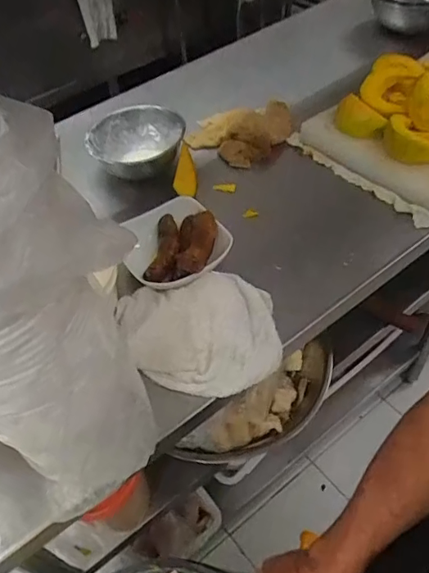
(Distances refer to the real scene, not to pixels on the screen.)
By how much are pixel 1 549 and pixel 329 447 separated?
100.8 cm

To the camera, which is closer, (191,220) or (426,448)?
(426,448)

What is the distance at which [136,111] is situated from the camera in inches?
33.90

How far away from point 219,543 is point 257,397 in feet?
1.901

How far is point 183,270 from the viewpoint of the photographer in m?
0.641

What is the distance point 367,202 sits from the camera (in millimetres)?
776

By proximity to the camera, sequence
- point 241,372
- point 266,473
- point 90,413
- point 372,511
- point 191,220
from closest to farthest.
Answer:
point 90,413 → point 372,511 → point 241,372 → point 191,220 → point 266,473

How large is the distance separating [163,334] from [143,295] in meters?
0.063

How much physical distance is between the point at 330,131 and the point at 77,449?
2.162 ft

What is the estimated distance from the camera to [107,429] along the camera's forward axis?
438 millimetres

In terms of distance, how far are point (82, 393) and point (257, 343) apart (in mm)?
267

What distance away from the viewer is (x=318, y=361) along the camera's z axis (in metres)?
0.927

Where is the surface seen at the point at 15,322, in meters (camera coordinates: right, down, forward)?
(-0.136, 0.025, 0.334)

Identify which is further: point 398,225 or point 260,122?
point 260,122

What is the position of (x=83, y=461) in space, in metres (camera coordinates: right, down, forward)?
(-0.124, 0.164, 0.462)

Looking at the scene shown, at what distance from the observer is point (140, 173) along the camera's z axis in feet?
2.612

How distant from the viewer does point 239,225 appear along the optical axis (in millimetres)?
790

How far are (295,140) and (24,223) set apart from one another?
0.670 meters

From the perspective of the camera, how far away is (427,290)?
105.6cm

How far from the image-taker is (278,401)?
0.864 m

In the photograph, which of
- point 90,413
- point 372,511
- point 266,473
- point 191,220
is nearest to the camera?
point 90,413

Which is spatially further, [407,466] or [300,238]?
[300,238]

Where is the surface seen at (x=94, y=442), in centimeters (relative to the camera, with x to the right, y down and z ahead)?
(-10.7, 13.9, 43.8)
